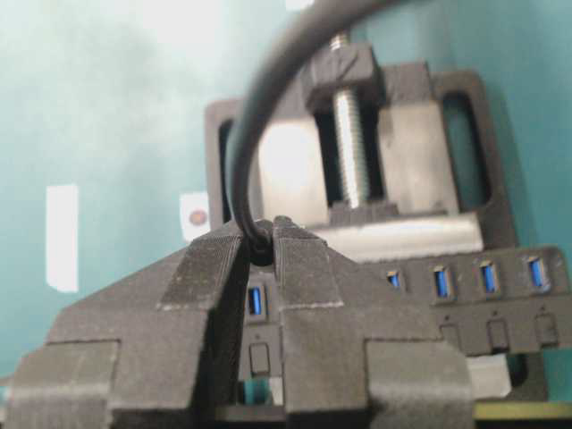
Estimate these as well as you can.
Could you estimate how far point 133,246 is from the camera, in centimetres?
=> approximately 32.7 centimetres
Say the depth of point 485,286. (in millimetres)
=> approximately 253 millimetres
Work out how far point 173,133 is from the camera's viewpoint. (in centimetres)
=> approximately 34.3 centimetres
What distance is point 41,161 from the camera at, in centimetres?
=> approximately 34.5 centimetres
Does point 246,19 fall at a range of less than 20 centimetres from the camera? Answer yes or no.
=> no
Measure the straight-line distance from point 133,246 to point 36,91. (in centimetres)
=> approximately 12.0 centimetres
